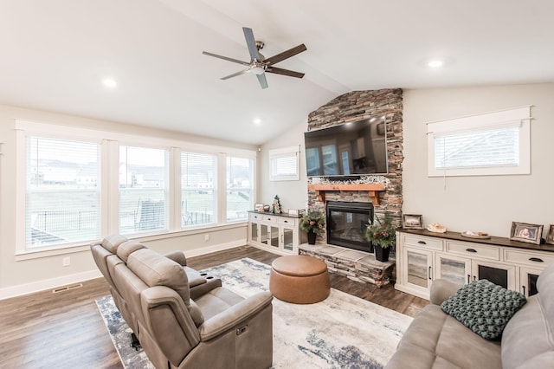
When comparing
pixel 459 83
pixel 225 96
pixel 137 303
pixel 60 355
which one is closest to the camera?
pixel 137 303

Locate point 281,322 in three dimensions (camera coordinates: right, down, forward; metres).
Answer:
(0.05, 1.48, 2.57)

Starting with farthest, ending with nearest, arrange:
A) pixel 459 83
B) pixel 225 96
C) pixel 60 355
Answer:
pixel 225 96 > pixel 459 83 > pixel 60 355

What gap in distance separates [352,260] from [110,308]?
3341mm

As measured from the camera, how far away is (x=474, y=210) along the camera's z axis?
314 centimetres

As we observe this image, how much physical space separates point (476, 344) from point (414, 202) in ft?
8.08

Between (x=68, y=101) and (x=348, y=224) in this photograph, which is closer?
(x=68, y=101)

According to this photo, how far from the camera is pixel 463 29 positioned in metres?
1.89

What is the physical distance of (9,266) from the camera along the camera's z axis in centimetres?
323

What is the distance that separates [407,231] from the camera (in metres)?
3.35

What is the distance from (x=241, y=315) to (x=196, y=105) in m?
3.35

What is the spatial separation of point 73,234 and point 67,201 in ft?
1.69

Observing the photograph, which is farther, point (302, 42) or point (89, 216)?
point (89, 216)

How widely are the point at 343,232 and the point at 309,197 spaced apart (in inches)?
38.6

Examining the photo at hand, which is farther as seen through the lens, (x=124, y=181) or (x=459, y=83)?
(x=124, y=181)

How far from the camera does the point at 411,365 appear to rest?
128 centimetres

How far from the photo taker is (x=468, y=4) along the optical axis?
5.34 ft

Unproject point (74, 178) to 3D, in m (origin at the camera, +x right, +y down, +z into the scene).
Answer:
(-3.13, -0.09, 3.71)

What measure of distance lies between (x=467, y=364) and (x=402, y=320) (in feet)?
4.70

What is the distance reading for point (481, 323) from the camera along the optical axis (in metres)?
1.58

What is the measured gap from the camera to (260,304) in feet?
5.70

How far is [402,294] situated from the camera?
130 inches

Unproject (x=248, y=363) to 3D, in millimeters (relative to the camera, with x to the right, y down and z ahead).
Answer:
(-199, 1267, 1703)
